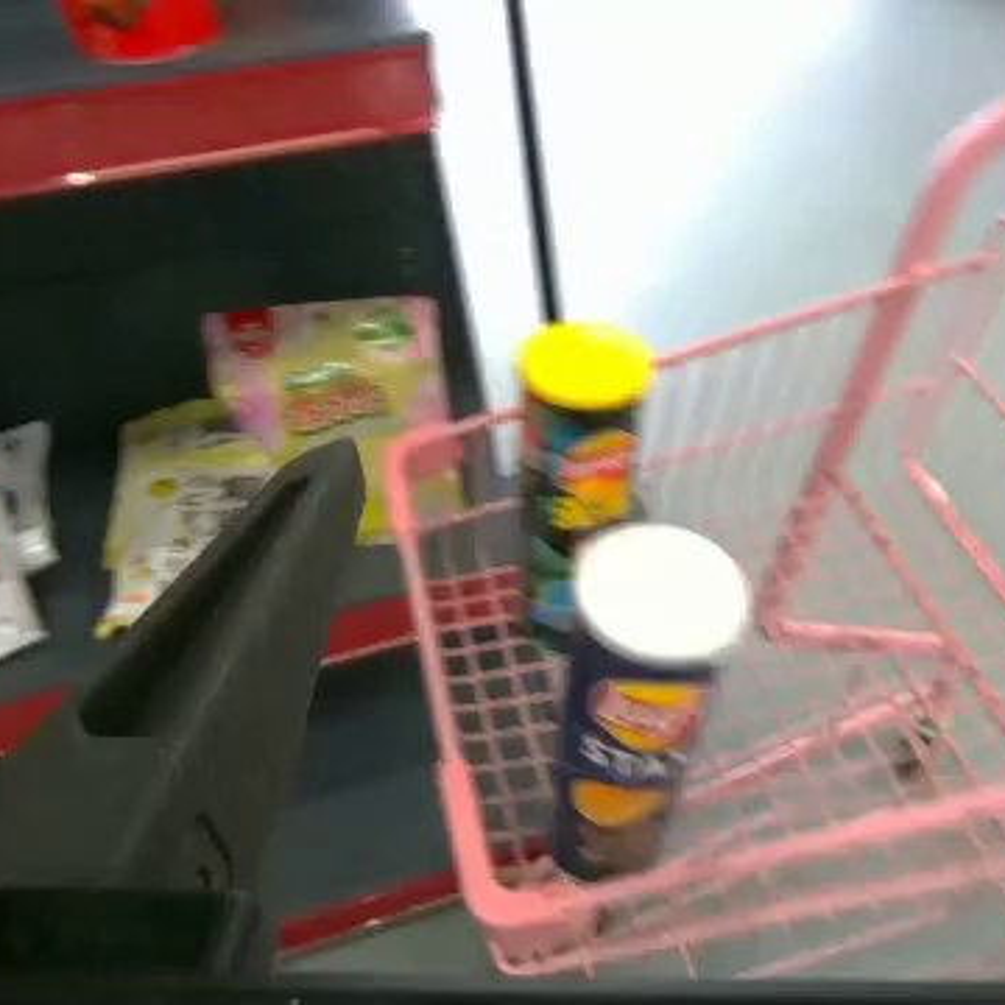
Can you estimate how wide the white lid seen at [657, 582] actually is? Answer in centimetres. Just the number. 6.3
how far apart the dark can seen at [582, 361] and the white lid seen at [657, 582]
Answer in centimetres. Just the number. 15.8
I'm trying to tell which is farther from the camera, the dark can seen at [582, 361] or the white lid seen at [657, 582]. dark can
